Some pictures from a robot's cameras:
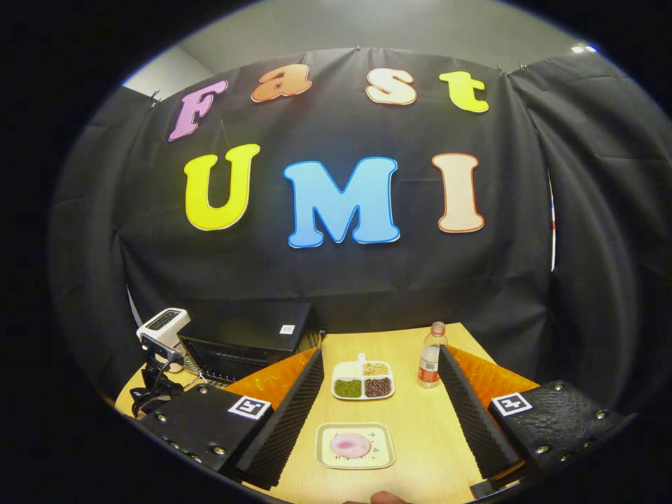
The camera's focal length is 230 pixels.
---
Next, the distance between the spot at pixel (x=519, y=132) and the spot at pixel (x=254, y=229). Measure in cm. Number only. 103.7
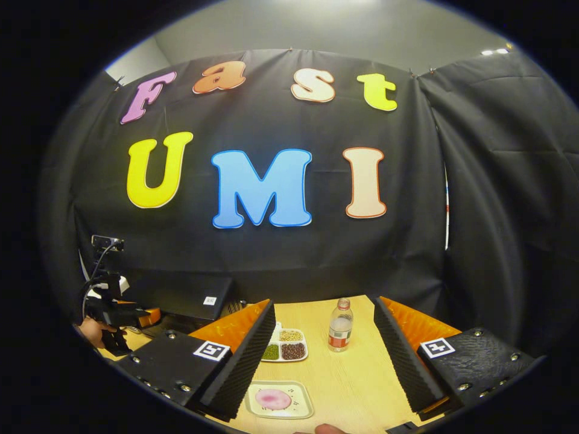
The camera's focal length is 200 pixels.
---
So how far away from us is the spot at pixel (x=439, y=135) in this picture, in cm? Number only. 61.2
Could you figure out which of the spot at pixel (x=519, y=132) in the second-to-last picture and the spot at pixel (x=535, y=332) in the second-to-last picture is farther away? spot at pixel (x=535, y=332) in the second-to-last picture
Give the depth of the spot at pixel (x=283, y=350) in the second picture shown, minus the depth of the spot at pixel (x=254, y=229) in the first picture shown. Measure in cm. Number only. -28.0
